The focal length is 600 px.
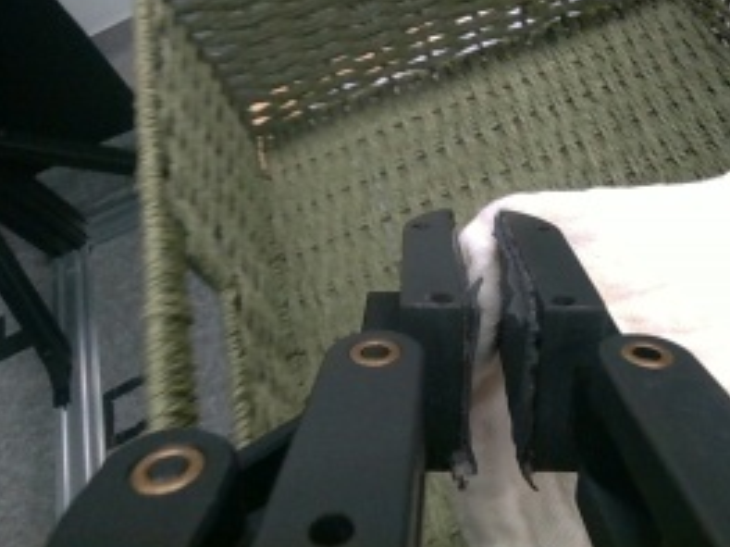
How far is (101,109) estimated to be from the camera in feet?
3.83

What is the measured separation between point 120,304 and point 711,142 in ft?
3.66

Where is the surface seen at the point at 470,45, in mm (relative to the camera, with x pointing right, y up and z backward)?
(59, 127, -333)

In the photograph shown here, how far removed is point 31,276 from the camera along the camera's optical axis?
1.28 meters

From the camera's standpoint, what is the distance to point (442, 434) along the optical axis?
0.281ft

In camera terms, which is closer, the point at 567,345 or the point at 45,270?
the point at 567,345

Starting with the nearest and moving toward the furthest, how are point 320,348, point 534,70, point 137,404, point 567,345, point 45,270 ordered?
point 567,345, point 320,348, point 534,70, point 137,404, point 45,270

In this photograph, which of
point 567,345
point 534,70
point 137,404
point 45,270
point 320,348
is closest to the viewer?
point 567,345

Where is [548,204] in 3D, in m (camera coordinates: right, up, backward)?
(0.044, 0.017, -0.140)

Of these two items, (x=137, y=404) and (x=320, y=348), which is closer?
(x=320, y=348)

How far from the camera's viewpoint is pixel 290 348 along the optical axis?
0.28 m

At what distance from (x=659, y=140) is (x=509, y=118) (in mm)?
76

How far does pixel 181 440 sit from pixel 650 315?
0.10 meters

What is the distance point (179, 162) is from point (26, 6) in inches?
38.91

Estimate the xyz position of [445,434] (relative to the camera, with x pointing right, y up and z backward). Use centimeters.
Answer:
(1.2, -2.3, -8.6)

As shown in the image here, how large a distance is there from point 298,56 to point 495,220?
232mm

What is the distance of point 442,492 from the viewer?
0.23 metres

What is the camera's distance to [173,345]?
0.553ft

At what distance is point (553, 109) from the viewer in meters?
0.30

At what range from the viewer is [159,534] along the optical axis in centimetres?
5.5

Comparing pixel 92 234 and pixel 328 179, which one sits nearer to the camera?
pixel 328 179

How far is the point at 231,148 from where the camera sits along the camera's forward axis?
0.30 m

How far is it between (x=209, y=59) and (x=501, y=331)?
254 millimetres
